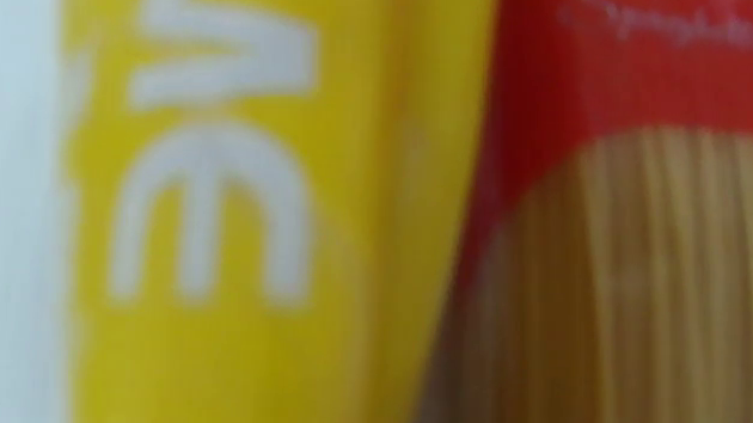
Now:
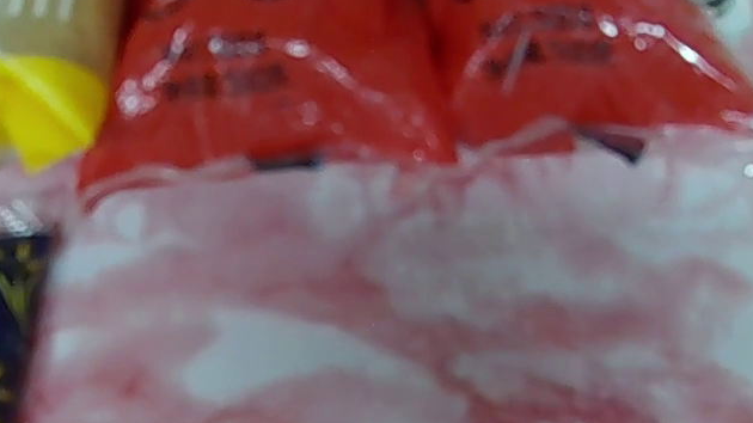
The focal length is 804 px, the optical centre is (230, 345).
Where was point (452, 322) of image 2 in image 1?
out of view
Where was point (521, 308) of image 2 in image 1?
out of view
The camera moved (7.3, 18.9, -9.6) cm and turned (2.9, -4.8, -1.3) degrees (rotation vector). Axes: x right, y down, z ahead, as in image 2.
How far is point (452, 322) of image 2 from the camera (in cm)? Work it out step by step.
Same point in image 1: out of view, so can't triangulate
Depth ≈ 23.6 cm
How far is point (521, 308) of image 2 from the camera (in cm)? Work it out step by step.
Same point in image 1: out of view, so can't triangulate
Depth ≈ 23.2 cm
